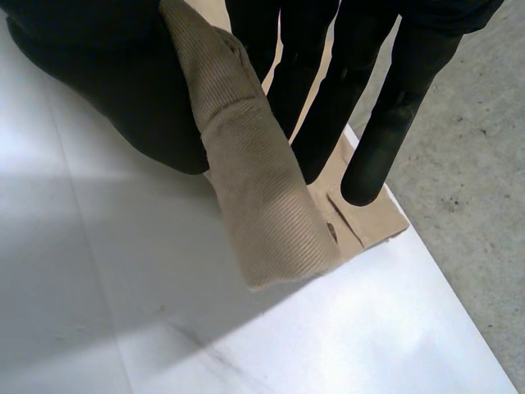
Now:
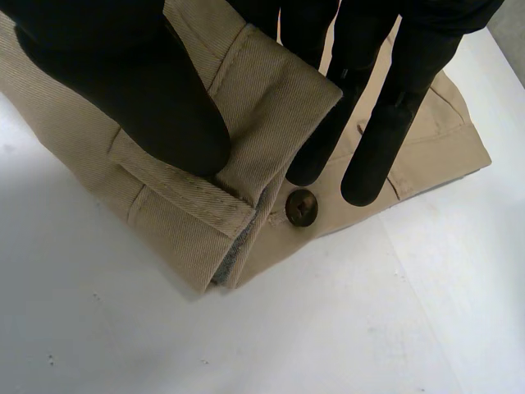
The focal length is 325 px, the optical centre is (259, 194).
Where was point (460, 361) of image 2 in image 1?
out of view
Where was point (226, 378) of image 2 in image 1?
out of view
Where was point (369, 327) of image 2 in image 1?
out of view
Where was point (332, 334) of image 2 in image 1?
out of view
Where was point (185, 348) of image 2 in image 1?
out of view
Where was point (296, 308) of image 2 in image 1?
out of view
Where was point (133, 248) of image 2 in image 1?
out of view
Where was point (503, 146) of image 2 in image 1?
[385, 276]
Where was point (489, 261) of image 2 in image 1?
out of view
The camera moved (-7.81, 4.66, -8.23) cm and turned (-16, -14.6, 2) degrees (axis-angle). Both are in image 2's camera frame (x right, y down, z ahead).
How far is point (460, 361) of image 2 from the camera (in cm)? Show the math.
Match in image 1: out of view, so can't triangulate
Depth ≈ 20.9 cm
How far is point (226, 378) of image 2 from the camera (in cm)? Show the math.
Match in image 1: out of view, so can't triangulate
Depth ≈ 13.0 cm
